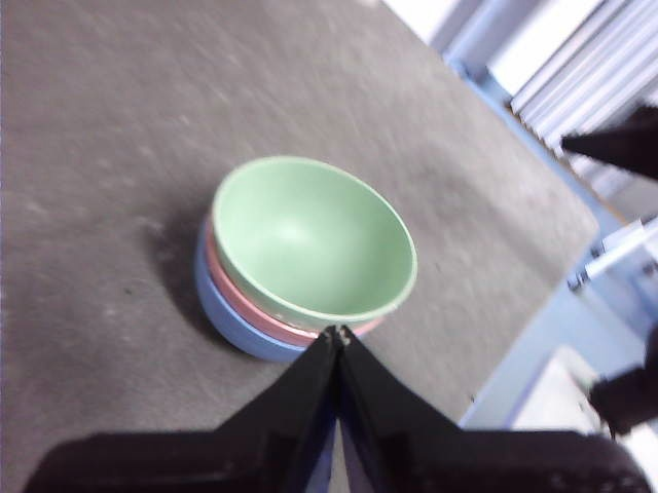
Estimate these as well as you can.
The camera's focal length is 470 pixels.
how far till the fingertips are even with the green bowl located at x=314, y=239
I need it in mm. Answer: Approximately 275 mm.
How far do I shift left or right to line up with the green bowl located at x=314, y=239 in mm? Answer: 20 mm left, more or less.
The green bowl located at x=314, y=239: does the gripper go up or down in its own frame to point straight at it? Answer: It's down.
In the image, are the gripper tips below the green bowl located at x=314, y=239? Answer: Yes.
